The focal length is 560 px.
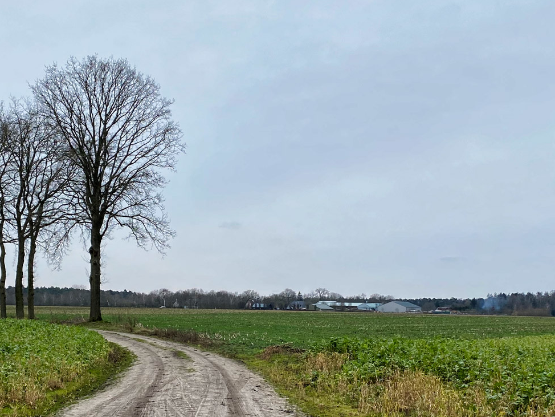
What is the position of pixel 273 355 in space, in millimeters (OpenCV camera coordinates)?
(-227, 6111, 22598)

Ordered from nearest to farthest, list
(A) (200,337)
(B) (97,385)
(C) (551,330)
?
(B) (97,385), (A) (200,337), (C) (551,330)

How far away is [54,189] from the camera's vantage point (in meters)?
40.2

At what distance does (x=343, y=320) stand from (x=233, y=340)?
46009mm

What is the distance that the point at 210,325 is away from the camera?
48706 mm

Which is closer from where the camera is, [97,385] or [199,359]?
[97,385]

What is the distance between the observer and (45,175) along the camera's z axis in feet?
137

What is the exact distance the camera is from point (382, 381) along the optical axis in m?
15.6

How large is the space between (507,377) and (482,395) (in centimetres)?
127

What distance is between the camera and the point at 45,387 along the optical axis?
13141 millimetres

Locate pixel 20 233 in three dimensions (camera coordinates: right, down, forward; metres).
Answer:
(-20.15, 1.99, 41.47)

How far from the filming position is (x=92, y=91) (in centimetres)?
4089

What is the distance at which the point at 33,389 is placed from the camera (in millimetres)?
11933

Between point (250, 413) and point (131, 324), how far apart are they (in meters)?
28.8

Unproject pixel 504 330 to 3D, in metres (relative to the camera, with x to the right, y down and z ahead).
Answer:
(22.59, 12.72, 58.84)

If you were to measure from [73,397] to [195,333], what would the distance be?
19.2 m

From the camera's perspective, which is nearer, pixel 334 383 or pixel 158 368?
pixel 334 383

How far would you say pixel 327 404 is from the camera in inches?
544

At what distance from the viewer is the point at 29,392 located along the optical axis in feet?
38.4

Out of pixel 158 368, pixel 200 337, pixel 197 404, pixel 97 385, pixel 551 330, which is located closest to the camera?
pixel 197 404

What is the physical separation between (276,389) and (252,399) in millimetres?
2137

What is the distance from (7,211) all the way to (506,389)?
3918 cm
